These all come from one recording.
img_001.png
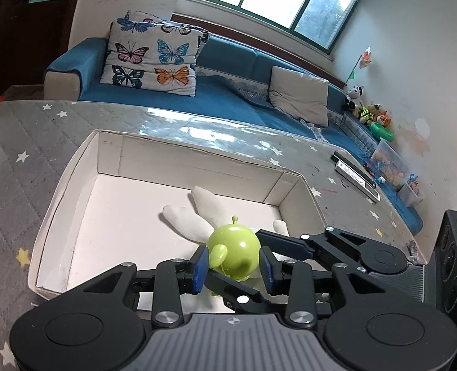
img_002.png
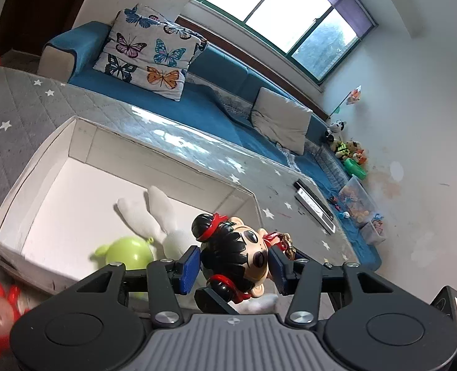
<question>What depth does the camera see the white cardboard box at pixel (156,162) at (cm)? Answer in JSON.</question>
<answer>{"estimate_cm": 29.3}</answer>
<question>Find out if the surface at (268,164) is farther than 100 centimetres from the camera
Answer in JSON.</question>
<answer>{"estimate": false}</answer>
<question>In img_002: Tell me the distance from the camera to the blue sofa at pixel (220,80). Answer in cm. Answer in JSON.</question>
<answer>{"estimate_cm": 171.3}</answer>
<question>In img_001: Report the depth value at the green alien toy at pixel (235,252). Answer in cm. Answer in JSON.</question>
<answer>{"estimate_cm": 15.0}</answer>
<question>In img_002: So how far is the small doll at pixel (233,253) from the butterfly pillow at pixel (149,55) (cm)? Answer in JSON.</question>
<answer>{"estimate_cm": 144.9}</answer>
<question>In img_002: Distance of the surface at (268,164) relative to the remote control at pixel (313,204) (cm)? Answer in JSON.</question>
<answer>{"estimate_cm": 16.9}</answer>
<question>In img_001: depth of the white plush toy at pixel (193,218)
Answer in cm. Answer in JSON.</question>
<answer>{"estimate_cm": 25.1}</answer>
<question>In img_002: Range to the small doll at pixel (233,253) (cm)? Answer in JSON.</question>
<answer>{"estimate_cm": 14.9}</answer>
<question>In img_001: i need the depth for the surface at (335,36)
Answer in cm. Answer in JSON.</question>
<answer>{"estimate_cm": 235.0}</answer>
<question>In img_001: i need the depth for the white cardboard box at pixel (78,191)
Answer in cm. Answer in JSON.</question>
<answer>{"estimate_cm": 20.1}</answer>
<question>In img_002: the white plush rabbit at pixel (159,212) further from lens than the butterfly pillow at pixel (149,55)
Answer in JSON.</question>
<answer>{"estimate": false}</answer>
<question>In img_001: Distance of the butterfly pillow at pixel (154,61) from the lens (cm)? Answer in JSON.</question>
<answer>{"estimate_cm": 121.6}</answer>
